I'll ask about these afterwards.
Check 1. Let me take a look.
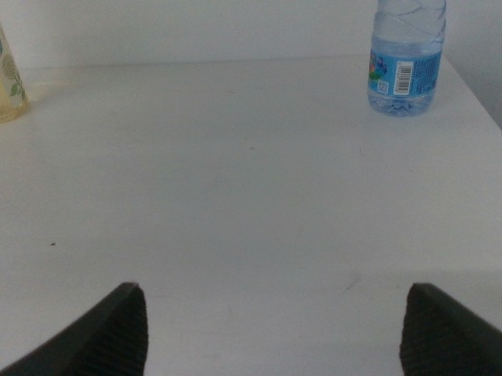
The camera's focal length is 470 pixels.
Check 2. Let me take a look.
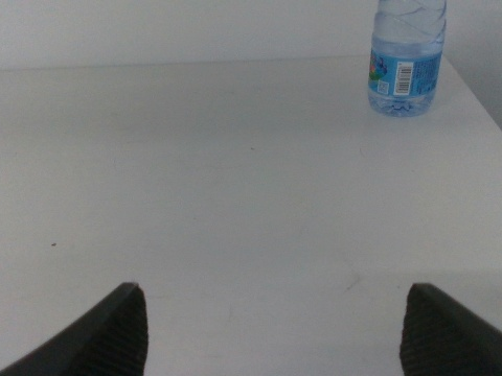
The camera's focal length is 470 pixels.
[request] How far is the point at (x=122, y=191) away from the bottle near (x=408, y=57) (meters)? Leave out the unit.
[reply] 0.283
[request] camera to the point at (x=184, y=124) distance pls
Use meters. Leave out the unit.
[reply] 0.488
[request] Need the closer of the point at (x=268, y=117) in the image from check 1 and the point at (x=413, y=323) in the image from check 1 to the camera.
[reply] point at (x=413, y=323) in the image from check 1
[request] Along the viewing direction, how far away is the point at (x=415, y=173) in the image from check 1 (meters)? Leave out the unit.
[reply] 0.391
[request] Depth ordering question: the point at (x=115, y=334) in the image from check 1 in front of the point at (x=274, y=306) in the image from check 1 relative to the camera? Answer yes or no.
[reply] yes
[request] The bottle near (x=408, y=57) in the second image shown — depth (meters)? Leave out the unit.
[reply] 0.437
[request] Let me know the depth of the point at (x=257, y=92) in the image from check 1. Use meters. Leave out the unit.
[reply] 0.537
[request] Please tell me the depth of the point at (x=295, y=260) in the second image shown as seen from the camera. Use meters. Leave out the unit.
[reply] 0.322
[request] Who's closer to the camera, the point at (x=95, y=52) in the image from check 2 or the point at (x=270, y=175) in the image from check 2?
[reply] point at (x=270, y=175) in the image from check 2
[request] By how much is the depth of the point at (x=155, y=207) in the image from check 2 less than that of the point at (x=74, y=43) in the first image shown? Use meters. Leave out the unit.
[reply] 0.236
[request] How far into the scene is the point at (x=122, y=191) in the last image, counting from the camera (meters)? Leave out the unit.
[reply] 0.398
